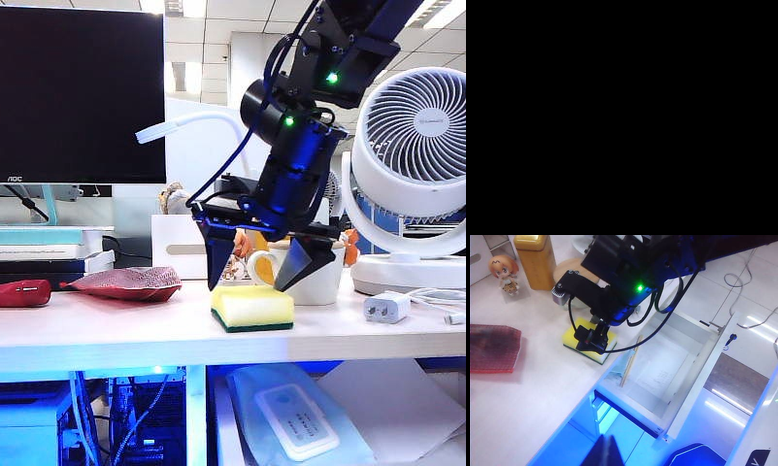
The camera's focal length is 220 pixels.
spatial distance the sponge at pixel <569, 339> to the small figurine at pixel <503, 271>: 8.6 inches.
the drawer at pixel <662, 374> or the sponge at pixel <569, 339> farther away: The drawer.
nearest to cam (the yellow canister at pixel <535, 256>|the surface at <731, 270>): The yellow canister at pixel <535, 256>.
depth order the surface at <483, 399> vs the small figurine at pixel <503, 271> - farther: The small figurine at pixel <503, 271>.
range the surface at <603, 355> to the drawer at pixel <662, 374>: 10.3 inches.
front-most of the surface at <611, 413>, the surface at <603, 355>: The surface at <603, 355>.
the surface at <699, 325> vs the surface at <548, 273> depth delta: 6.4 inches.
